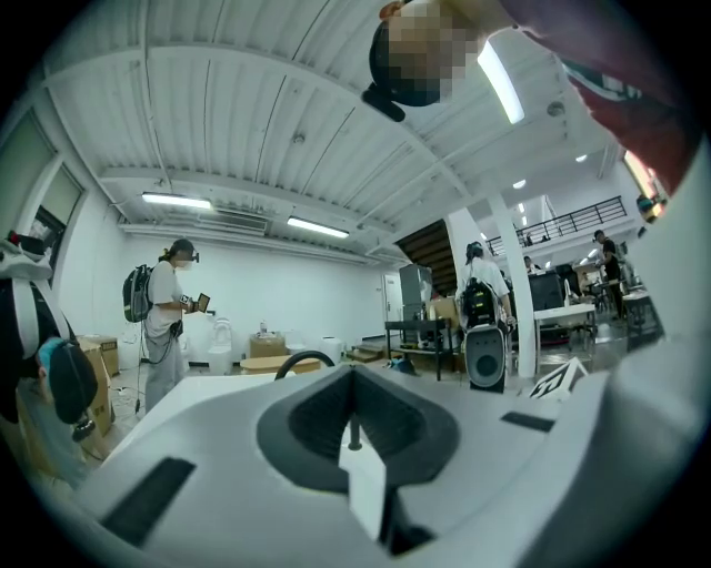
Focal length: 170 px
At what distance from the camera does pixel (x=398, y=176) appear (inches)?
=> It's roughly 82.1 in from the lens.
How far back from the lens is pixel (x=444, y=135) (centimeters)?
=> Pixel (x=444, y=135) sits about 138.6 cm away.
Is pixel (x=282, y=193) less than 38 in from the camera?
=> Nope
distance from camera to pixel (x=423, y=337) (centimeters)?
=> Estimated at 248.3 cm.
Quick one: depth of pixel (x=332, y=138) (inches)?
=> I'd estimate 58.4 in.
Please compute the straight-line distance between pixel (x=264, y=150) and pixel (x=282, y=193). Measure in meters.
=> I'd say 0.691 m.
